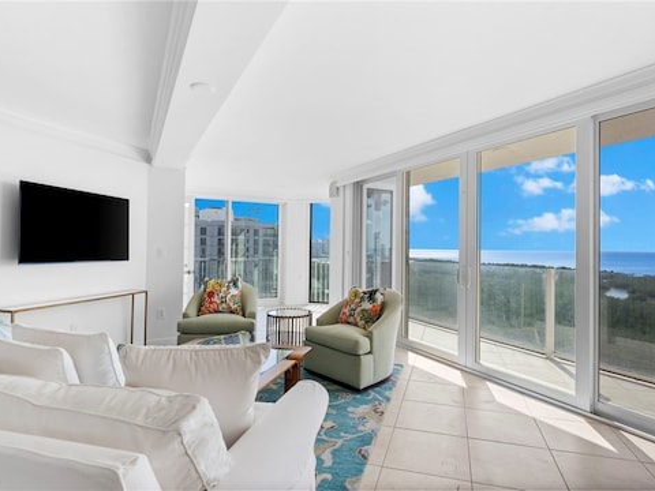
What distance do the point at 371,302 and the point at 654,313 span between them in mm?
2156

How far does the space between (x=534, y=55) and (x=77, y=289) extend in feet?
14.7

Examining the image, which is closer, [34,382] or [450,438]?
[34,382]

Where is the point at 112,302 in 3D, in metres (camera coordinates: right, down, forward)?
(-2.42, 0.64, 4.26)

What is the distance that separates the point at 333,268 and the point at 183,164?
2624 mm

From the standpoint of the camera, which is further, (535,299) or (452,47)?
(535,299)

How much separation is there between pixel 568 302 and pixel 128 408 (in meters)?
3.15

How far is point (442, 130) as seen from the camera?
3.51 meters

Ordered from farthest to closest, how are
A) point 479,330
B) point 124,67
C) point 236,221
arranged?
1. point 236,221
2. point 479,330
3. point 124,67

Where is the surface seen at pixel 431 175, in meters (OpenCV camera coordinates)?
(1.22, -0.82, 4.25)

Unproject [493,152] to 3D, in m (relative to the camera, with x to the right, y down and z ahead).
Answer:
(1.61, -0.90, 3.52)

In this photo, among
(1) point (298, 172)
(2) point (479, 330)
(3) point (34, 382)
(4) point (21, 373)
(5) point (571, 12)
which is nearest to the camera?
(3) point (34, 382)

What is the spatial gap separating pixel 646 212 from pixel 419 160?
7.33 ft

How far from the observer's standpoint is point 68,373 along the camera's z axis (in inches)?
48.5

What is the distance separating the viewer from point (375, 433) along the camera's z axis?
96.4 inches

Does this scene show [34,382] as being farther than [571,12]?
No

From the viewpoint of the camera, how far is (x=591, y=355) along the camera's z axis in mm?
2675

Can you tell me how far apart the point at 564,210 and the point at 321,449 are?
8.56 ft

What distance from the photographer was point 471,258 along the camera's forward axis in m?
3.63

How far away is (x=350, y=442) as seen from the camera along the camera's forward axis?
2.32m

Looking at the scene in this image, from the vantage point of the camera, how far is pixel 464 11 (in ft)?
5.61

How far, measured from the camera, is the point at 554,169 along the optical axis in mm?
3058

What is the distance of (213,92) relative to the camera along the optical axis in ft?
7.76
